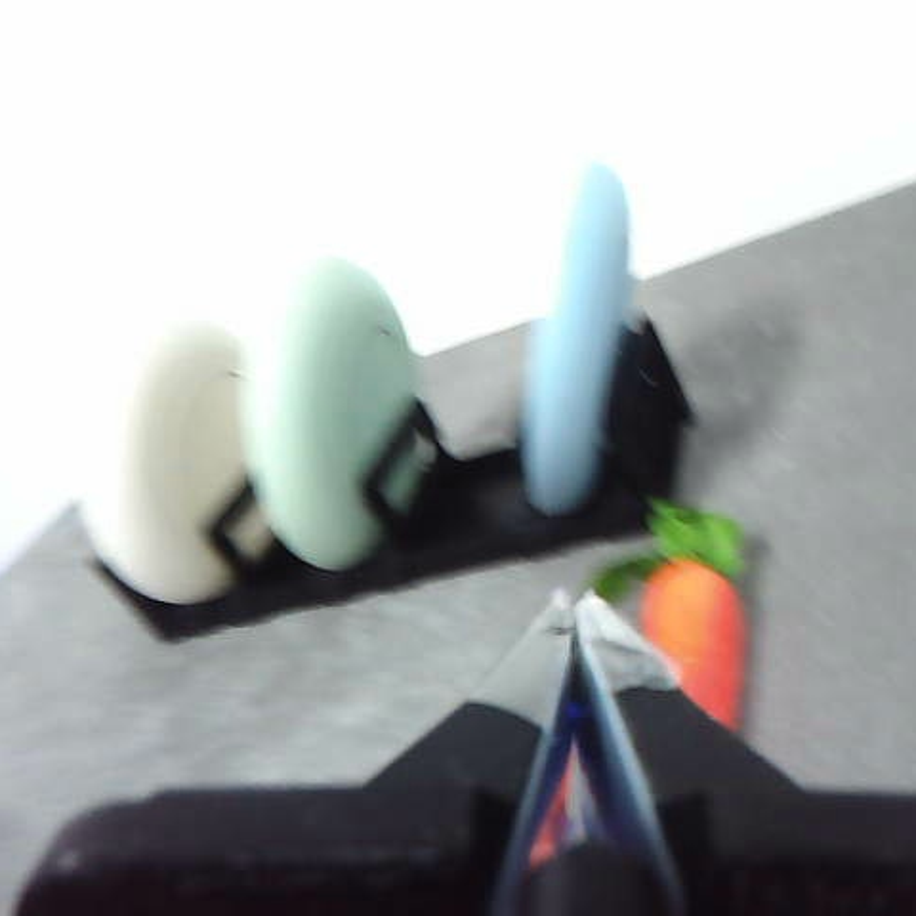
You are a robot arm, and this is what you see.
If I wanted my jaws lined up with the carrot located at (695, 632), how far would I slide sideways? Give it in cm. 5.0cm to the right
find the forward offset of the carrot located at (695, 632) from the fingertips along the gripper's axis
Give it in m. ~0.192m
